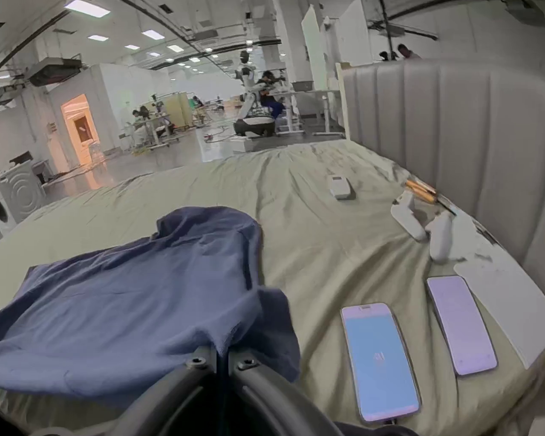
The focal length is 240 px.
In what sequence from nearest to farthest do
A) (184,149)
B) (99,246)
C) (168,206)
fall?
(99,246), (168,206), (184,149)

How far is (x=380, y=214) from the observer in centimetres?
51.9

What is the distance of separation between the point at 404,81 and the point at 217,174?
0.724 m

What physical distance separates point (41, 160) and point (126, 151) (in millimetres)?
3026

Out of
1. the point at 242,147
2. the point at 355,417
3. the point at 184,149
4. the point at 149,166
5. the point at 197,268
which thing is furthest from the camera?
the point at 184,149

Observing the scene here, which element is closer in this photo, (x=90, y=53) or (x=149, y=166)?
(x=149, y=166)

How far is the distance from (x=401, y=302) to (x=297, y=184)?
0.463m

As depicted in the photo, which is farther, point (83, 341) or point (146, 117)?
point (146, 117)

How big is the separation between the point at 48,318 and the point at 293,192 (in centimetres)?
64.8

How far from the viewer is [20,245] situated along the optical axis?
0.599 metres

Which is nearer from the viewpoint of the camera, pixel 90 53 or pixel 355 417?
pixel 355 417

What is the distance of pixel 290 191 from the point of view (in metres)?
0.669

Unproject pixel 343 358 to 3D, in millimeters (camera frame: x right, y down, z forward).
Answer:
(90, 160, 248)

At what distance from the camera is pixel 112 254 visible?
44.8 centimetres

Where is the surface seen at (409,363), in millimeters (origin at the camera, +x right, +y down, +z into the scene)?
(171, 160, 224)

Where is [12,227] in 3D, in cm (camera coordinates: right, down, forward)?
(-288.7, 0.5, 161.5)

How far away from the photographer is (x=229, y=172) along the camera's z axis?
0.889m

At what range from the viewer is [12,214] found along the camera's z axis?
155.1 cm

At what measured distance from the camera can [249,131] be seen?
153.68 inches

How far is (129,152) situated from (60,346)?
256.55 inches

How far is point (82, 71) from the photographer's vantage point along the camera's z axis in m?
4.700

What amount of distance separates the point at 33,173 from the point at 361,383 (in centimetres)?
341.6

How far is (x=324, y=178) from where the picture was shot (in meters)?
0.728
